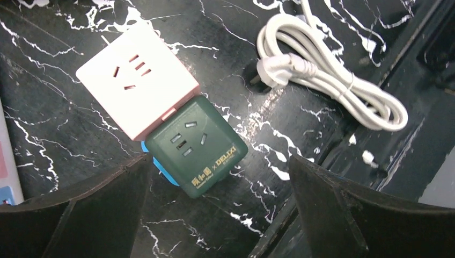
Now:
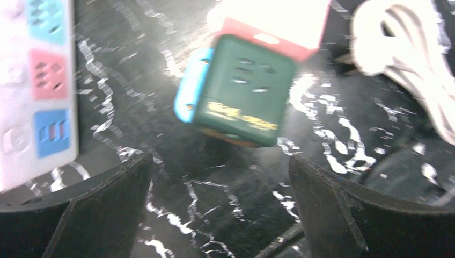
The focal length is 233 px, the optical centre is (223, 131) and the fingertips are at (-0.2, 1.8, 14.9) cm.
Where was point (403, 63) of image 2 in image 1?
[305, 72]
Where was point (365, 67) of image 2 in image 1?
[273, 83]
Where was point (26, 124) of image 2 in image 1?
out of view
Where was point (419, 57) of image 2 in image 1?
[319, 64]
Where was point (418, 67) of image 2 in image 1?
[320, 72]
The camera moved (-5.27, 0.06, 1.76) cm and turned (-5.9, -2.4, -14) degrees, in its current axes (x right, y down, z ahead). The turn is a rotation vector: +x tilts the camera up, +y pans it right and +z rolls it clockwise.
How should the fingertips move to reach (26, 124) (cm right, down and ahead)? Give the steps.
Same point in image 1: out of view, so can't triangulate
Depth ≈ 15.2 cm
Right of the camera ≈ -13.1 cm
Down from the camera ≈ -0.4 cm
Offset = (right, down, depth) - fingertips = (-13.1, -0.4, 15.2) - (-0.2, 1.8, 14.9) = (-12.9, -2.2, 0.3) cm
Would the fingertips close on that exact spot? no
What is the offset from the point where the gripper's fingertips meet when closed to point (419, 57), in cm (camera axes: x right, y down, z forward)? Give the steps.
Same point in image 1: (319, 64)
Lens distortion: small
With the camera's turn undone = (319, 64) rotated by (5.9, 2.4, 14) degrees = (351, 64)
Parallax in x = 351 - 419 = -68 px
Pixels from centre = 351 - 223 = 128 px
Depth = (focal length × move right - pixels from centre × move ahead) / parallax = (233 × (-5.27) - 128 × 1.76) / (-68) = (-1227.91 - 225.28) / (-68) = -1453.19 / (-68) = 21.4 cm
Right of the camera ≈ 18.4 cm
Down from the camera ≈ -6.9 cm
Offset = (right, down, depth) - fingertips = (18.4, -6.9, 21.4) - (-0.2, 1.8, 14.9) = (18.6, -8.7, 6.5) cm
Would the fingertips close on that exact spot? no
